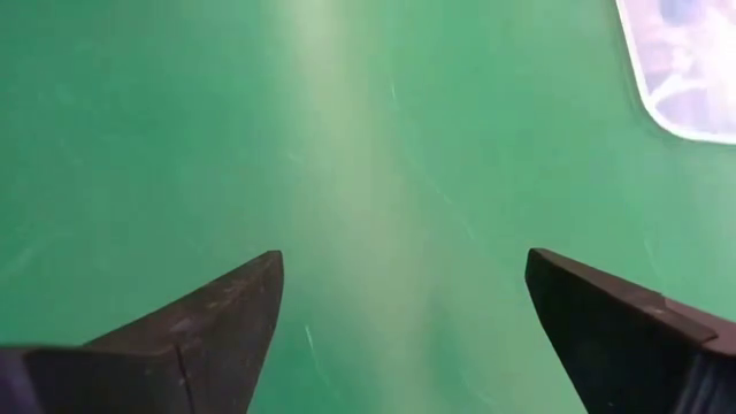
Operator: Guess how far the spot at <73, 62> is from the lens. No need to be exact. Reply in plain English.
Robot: Looks like 18 centimeters.
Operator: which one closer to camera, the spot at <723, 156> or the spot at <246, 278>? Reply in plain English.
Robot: Closer: the spot at <246, 278>
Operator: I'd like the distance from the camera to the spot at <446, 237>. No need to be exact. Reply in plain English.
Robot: It's about 16 centimeters away.
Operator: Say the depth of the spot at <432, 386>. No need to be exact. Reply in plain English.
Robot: Close to 14 centimeters.
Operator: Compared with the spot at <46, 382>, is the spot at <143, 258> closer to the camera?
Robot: No.
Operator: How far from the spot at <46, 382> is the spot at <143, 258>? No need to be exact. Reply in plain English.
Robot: That's roughly 12 centimeters.
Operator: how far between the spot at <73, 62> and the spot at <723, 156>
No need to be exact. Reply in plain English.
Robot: My estimate is 33 centimeters.
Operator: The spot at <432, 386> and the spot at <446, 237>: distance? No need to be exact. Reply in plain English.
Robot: It's about 6 centimeters.
